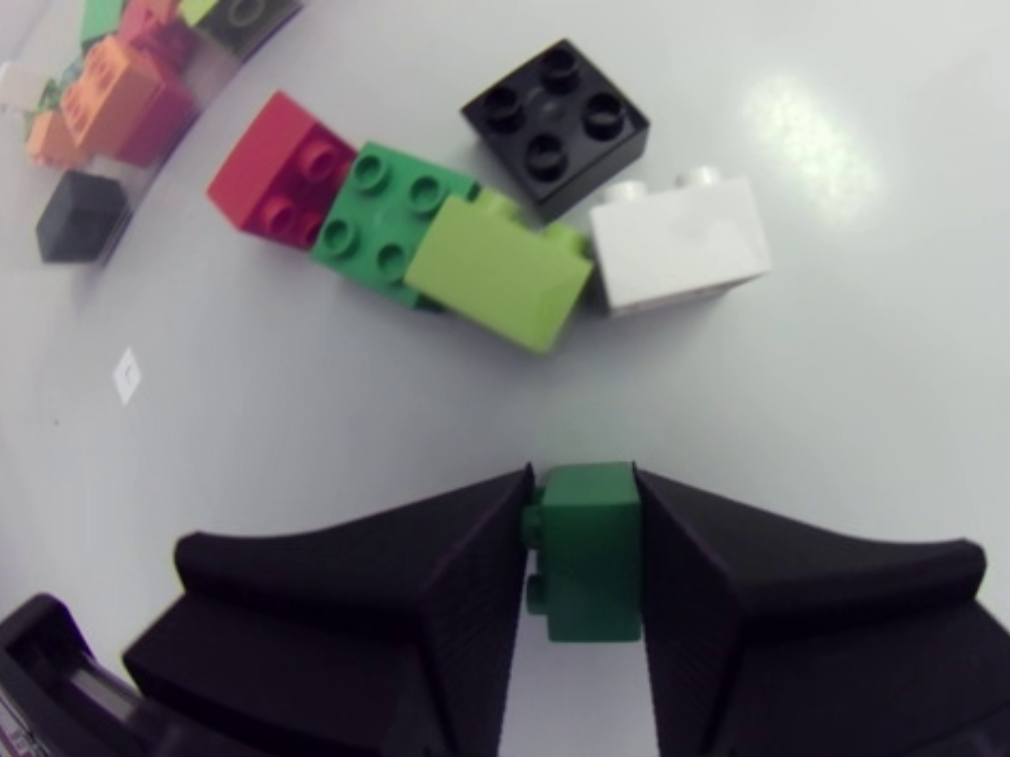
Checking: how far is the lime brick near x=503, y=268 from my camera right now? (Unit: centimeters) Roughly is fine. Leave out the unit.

9

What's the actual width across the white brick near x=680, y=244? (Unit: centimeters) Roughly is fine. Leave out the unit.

2

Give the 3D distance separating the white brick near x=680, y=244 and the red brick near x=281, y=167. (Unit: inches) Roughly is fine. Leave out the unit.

3

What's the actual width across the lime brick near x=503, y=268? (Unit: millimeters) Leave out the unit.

20

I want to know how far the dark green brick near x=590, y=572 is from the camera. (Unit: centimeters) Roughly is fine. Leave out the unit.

9

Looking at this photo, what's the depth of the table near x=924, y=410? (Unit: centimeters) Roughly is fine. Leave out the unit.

12

